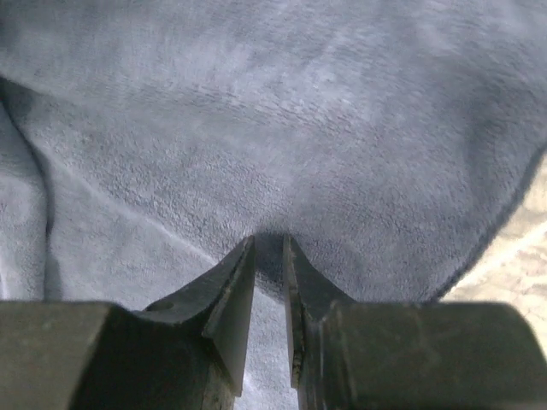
<question>depth check: pixel (291, 106) vs pixel (2, 122), which is farther
Answer in a sentence.</question>
<answer>Seen from the camera, of pixel (291, 106) and pixel (2, 122) the further one is pixel (2, 122).</answer>
<question>How much distance separates the camera from pixel (428, 95)? Answer in a sentence.</question>
<answer>Looking through the camera, pixel (428, 95) is about 11.4 cm away.</answer>
<question>How far apart are pixel (208, 54) and pixel (403, 156) in real space, point to point? Answer in a sentence.</question>
<answer>The estimated distance from pixel (403, 156) to pixel (208, 54) is 8.3 cm.</answer>
<question>depth from camera for pixel (121, 282)
Answer in a sentence.</question>
<answer>In camera coordinates, pixel (121, 282) has a depth of 17.7 cm.</answer>
<question>What is the direct line distance between pixel (428, 95) and pixel (121, 282)? Answer in a sentence.</question>
<answer>The actual distance between pixel (428, 95) and pixel (121, 282) is close to 16.8 cm.</answer>
